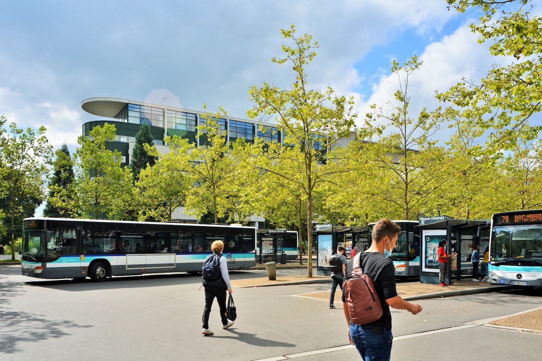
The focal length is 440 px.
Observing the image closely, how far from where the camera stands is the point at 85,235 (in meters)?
18.4

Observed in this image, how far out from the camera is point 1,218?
31625 millimetres

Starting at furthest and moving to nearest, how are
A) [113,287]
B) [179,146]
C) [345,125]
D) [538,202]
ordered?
[179,146]
[538,202]
[345,125]
[113,287]

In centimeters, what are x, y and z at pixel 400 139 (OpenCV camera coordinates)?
(689, -220, 2328)

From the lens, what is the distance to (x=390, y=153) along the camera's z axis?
2464 centimetres

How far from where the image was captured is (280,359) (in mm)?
6438

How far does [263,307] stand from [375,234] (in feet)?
27.4

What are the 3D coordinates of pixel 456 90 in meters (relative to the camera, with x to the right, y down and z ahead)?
(5.03, -2.45, 11.89)

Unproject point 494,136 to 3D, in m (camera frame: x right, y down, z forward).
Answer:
(5.90, -1.16, 11.59)

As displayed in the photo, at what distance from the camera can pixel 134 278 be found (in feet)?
69.5

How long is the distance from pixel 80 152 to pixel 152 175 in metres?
5.55

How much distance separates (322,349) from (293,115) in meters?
13.7

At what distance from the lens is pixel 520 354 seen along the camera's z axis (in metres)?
6.72

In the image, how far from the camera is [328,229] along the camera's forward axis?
74.8ft

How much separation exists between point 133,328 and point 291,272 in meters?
17.5

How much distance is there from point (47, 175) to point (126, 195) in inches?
225

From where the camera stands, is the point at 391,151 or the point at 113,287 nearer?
the point at 113,287

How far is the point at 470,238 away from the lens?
20.5 meters

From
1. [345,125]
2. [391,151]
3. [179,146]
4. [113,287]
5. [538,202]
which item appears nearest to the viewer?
[113,287]

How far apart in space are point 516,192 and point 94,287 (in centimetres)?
2722

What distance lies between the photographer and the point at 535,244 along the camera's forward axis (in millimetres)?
14820

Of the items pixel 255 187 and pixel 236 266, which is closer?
pixel 255 187

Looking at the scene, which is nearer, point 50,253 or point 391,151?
point 50,253
